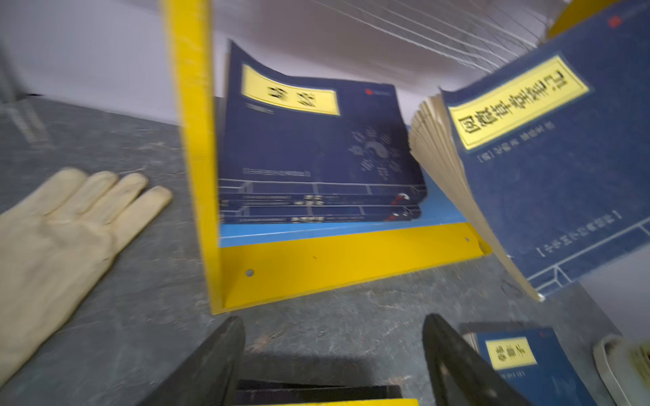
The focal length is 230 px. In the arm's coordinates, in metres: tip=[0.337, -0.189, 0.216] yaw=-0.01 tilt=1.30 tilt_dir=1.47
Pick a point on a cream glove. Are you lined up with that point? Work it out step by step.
Cream glove: pixel (66, 230)
Spot straight below the gripper: (271, 399)
Gap right in the image ≈ -0.255 m
Gap up in the image ≈ 0.139 m
Image right, in the arm's axes = (cos(yaw), sin(yaw)) = (cos(-0.01), sin(-0.01)) = (1.000, -0.010)
Image up, in the arm's axes = (-sin(yaw), cos(yaw)) = (0.010, 1.000)
Move = gap right × image right + gap up × image up = -0.255 × (1.000, -0.010) + 0.139 × (0.010, 1.000) = (-0.254, 0.142) m
New position = tip + move = (0.337, -0.189) + (-0.254, 0.142) = (0.083, -0.047) m
Distance to move = √((-0.254)² + 0.142²) = 0.291 m
Lined up (within 0.02 m)? 0.291 ≥ 0.02, so no
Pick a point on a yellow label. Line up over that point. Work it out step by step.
Yellow label: pixel (545, 88)
Spot straight below the gripper: (271, 399)
Gap right in the image ≈ 0.129 m
Gap up in the image ≈ 0.129 m
Image right, in the arm's axes = (cos(yaw), sin(yaw)) = (cos(-0.01), sin(-0.01)) = (1.000, -0.010)
Image up, in the arm's axes = (-sin(yaw), cos(yaw)) = (0.010, 1.000)
Move = gap right × image right + gap up × image up = 0.129 × (1.000, -0.010) + 0.129 × (0.010, 1.000) = (0.130, 0.128) m
New position = tip + move = (0.337, -0.189) + (0.130, 0.128) = (0.467, -0.061) m
Distance to move = √(0.130² + 0.128²) = 0.182 m
Lined up to begin with (within 0.02 m)? 0.182 ≥ 0.02, so no
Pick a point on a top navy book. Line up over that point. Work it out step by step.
Top navy book: pixel (312, 136)
Spot straight below the gripper: (271, 399)
Gap right in the image ≈ -0.013 m (measured parallel to the ground, though from here the point appears right of the landing spot)
Gap up in the image ≈ 0.155 m
Image right, in the arm's axes = (cos(yaw), sin(yaw)) = (cos(-0.01), sin(-0.01)) = (1.000, -0.010)
Image up, in the arm's axes = (-sin(yaw), cos(yaw)) = (0.010, 1.000)
Move = gap right × image right + gap up × image up = -0.013 × (1.000, -0.010) + 0.155 × (0.010, 1.000) = (-0.011, 0.155) m
New position = tip + move = (0.337, -0.189) + (-0.011, 0.155) = (0.326, -0.034) m
Distance to move = √((-0.011)² + 0.155²) = 0.155 m
Lined up to begin with (within 0.02 m)? 0.155 ≥ 0.02, so no
